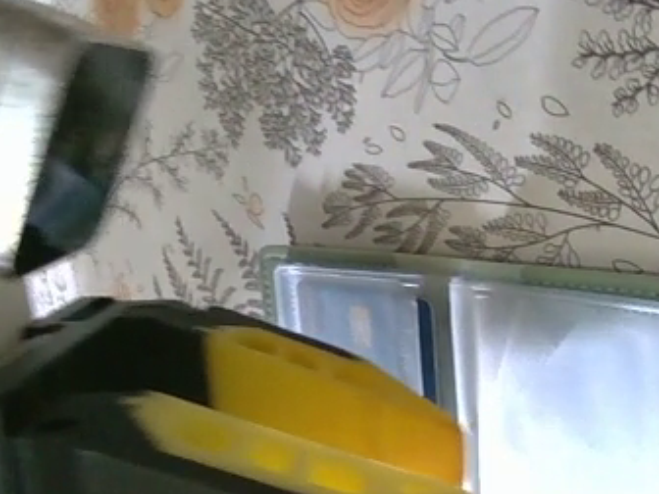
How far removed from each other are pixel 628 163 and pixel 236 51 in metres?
0.141

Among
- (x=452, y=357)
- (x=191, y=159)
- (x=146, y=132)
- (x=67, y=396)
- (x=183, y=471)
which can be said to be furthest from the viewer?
(x=146, y=132)

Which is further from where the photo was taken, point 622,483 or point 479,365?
point 479,365

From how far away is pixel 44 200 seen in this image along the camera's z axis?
13.8cm

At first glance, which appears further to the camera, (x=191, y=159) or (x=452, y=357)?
(x=191, y=159)

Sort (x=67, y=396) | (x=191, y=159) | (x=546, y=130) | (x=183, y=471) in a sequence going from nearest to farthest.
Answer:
(x=183, y=471) < (x=67, y=396) < (x=546, y=130) < (x=191, y=159)

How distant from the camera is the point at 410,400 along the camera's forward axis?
0.558 feet

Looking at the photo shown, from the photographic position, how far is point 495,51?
172 mm

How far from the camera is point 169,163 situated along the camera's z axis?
298mm

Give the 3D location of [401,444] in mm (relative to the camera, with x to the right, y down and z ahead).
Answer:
(16, 44, 167)

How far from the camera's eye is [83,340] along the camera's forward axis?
0.509 ft

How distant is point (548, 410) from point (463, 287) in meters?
0.034

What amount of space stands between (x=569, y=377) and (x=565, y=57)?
0.218 feet

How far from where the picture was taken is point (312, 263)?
230 millimetres

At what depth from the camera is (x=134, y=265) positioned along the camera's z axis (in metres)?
0.339

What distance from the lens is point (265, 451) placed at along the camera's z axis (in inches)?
5.05

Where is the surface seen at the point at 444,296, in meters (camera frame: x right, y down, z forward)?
(0.028, 0.012, 0.186)

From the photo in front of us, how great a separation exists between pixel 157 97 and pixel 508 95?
0.164 m

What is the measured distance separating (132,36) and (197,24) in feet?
0.164

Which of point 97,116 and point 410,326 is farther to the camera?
point 410,326

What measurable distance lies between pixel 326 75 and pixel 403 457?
0.355 feet

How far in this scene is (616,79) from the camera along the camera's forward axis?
0.151 meters

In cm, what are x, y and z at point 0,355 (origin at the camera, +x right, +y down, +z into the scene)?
(-6.8, 2.3, 15.9)
